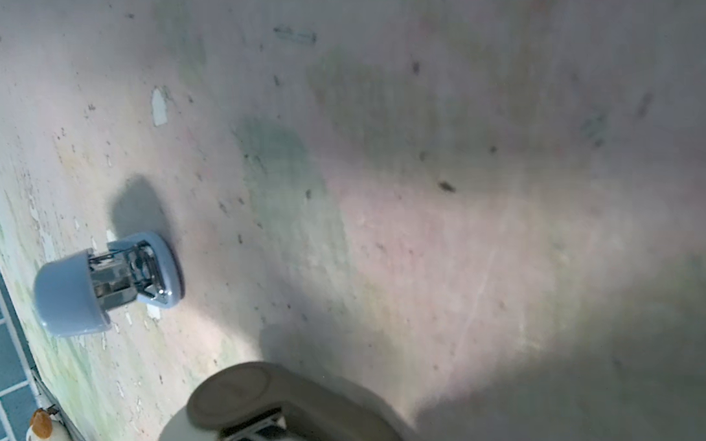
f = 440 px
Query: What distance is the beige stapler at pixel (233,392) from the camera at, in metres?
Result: about 0.121 m
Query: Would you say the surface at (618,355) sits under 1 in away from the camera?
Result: no
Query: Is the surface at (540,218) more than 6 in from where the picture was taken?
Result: no
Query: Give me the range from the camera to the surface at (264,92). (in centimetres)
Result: about 10.4 cm
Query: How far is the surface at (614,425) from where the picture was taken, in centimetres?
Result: about 6.2 cm
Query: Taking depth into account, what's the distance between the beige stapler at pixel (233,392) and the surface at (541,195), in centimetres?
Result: about 9.6 cm
